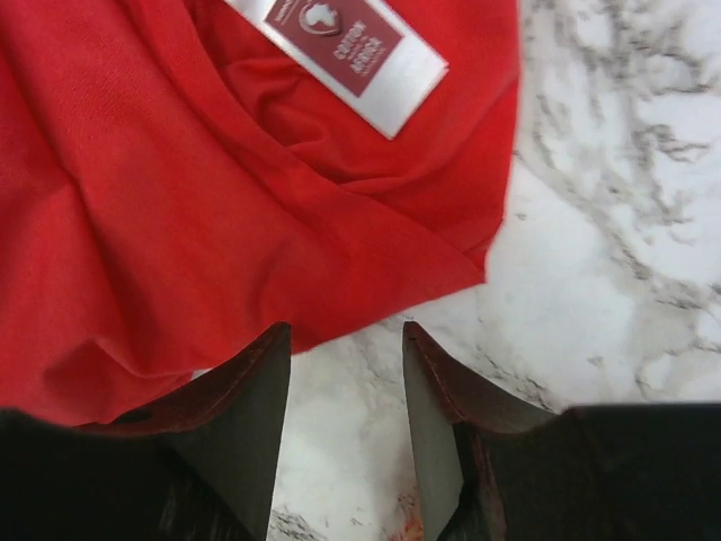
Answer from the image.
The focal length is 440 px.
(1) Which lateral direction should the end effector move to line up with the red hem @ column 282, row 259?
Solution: left
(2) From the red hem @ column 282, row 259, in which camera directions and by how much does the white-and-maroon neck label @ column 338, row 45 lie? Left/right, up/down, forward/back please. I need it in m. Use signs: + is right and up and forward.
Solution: (+0.023, +0.075, -0.020)
